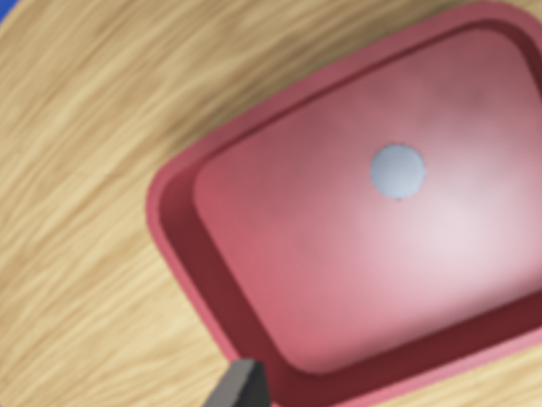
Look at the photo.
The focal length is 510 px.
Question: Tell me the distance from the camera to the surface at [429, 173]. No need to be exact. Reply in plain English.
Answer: Along the camera's viewing axis, the surface at [429, 173] is 209 mm out.

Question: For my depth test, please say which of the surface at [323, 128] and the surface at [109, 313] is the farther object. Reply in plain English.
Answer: Checking the surface at [323, 128] against the surface at [109, 313], the farther from the camera turns out to be the surface at [109, 313].

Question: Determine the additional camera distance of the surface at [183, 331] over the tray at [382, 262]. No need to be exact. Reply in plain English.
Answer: From the camera, the surface at [183, 331] is more distant than the tray at [382, 262] by 44 mm.

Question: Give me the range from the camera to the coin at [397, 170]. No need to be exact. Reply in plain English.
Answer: Measured from the camera, the coin at [397, 170] is 211 mm away.

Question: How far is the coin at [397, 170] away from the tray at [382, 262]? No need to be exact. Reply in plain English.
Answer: Taking depth into account, the coin at [397, 170] and the tray at [382, 262] are 43 mm apart.

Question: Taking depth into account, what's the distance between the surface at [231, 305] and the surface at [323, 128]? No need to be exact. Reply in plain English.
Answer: The estimated distance from the surface at [323, 128] to the surface at [231, 305] is 89 mm.

